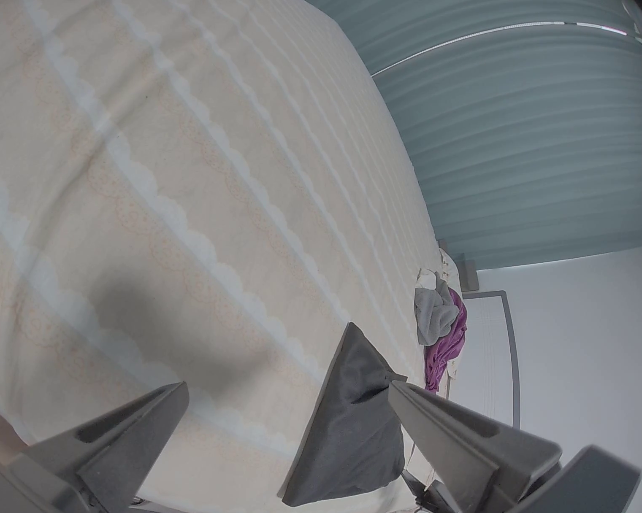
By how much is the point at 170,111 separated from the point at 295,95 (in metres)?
0.202

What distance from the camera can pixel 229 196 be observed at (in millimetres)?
155

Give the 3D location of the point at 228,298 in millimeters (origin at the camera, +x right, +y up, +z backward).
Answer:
(-63, -28, -138)

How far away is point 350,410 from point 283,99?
1.241 ft

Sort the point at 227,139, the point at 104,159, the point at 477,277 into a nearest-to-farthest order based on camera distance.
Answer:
the point at 104,159, the point at 227,139, the point at 477,277

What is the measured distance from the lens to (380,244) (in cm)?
40.8

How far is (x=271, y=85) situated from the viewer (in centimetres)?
22.8

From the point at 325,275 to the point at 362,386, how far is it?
145mm

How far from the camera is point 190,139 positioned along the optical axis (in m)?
0.134

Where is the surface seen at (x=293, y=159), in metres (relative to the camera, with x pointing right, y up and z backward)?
(-0.028, 0.108, -0.232)

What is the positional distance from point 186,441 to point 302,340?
4.92 inches

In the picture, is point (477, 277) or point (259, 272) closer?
point (259, 272)

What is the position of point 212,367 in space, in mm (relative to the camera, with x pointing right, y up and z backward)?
(-67, -70, -116)

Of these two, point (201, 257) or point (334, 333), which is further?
point (334, 333)

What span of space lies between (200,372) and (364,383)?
8.12 inches

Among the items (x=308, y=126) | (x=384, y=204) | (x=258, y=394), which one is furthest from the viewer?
(x=384, y=204)

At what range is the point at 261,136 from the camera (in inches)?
7.77

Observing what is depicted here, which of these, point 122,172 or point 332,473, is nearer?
point 122,172

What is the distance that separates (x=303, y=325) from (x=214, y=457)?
0.429ft

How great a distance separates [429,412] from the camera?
6.3 centimetres

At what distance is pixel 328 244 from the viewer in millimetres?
257

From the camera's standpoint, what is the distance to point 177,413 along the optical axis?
0.071 meters

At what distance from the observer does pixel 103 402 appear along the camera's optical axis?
6.0cm
